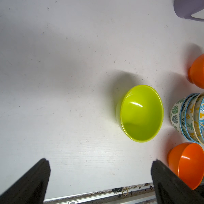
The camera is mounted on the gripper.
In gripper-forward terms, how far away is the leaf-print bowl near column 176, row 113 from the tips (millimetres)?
189 millimetres.
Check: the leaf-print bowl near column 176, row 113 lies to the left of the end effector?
Nope.
